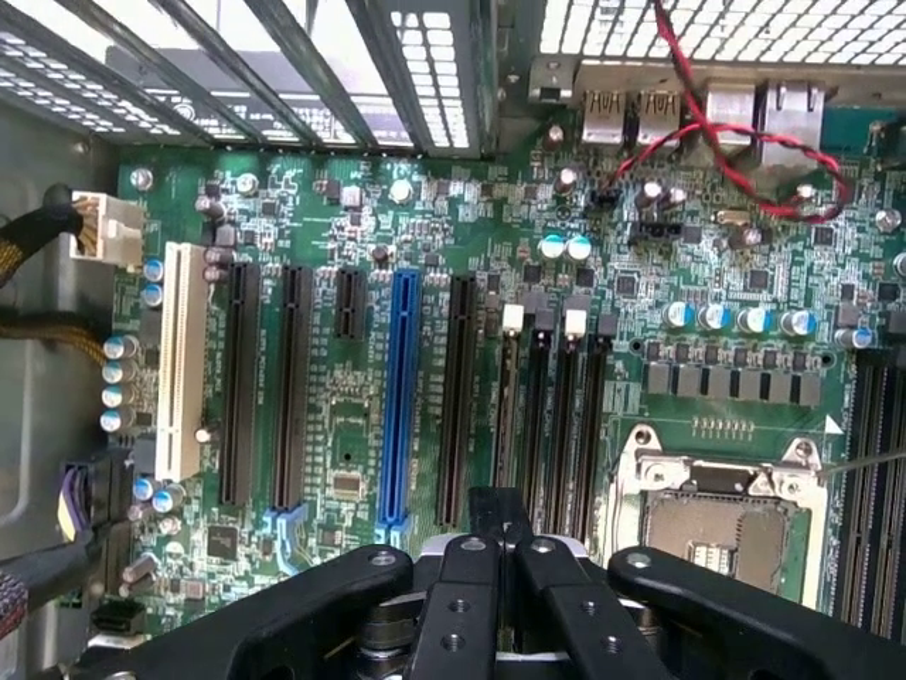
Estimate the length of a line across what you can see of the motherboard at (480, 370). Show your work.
Physical span ≈ 27.3 cm
Opposite edges: (111, 382), (858, 359)
Span in pixels = √((858 − 111)² + (382 − 359)²) = 747 px
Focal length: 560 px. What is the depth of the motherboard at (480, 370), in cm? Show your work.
Depth = focal length × physical span / span in pixels = 560 × 27.3 / 747 = 20.5 cm
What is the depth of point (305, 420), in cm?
21.0
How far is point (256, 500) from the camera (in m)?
0.213
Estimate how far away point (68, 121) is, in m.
0.187
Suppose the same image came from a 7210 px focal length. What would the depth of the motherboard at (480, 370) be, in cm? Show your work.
Depth = focal length × physical span / span in pixels = 7210 × 27.3 / 747 = 263.5 cm
